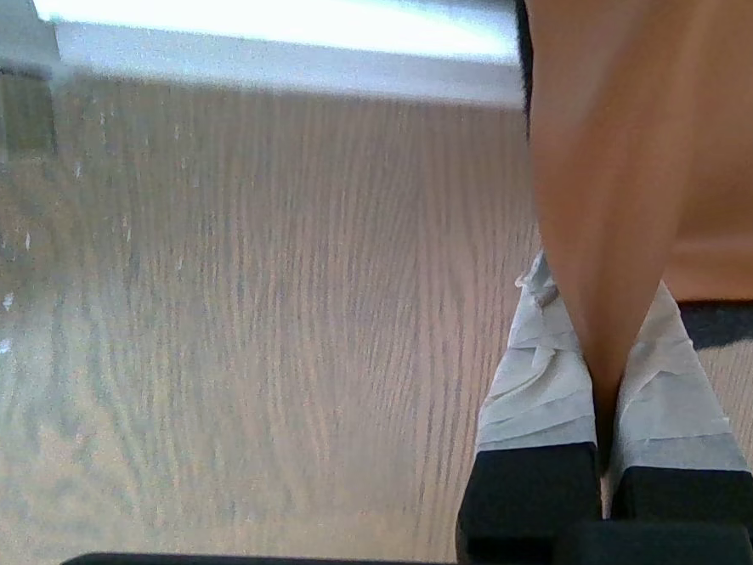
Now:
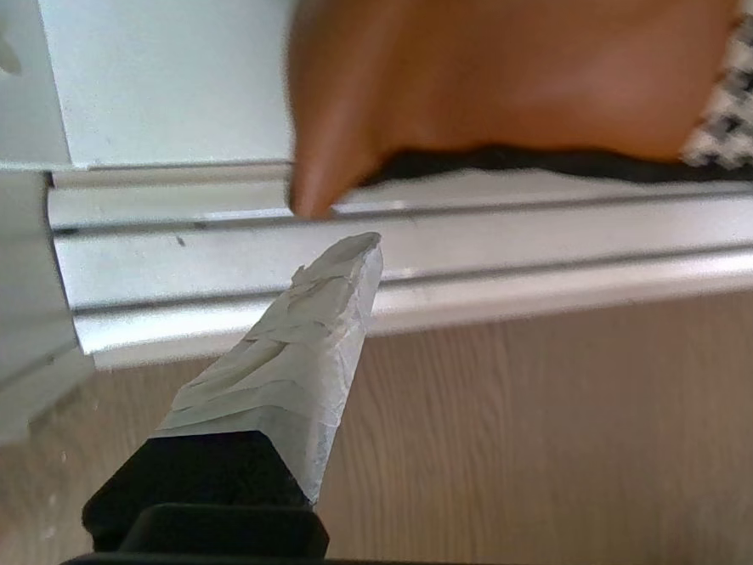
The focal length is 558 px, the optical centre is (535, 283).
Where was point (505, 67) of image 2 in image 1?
out of view
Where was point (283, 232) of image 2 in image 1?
out of view
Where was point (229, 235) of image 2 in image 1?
out of view
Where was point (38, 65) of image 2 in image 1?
out of view
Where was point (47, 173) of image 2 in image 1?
out of view
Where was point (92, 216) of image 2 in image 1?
out of view
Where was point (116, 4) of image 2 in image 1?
out of view
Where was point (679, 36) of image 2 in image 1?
out of view
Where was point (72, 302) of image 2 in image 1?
out of view
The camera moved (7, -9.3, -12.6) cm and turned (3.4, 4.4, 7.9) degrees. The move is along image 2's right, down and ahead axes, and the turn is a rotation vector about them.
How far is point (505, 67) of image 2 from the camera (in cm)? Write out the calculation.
Same point in image 1: out of view, so can't triangulate
Depth ~ 24.9 cm
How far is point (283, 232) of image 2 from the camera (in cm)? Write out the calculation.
Same point in image 1: out of view, so can't triangulate
Depth ~ 32.8 cm
